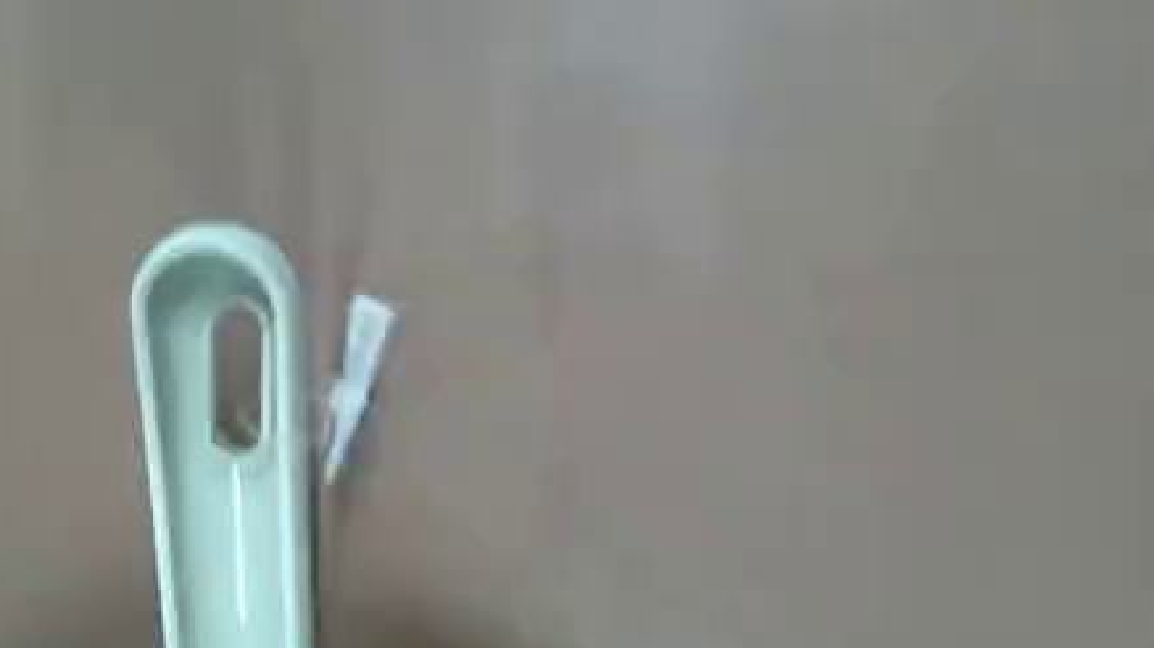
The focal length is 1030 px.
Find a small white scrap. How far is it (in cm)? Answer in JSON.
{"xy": [357, 375], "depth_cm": 28.2}
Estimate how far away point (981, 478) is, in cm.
27.7
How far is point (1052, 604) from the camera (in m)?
0.28
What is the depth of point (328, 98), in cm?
28.0
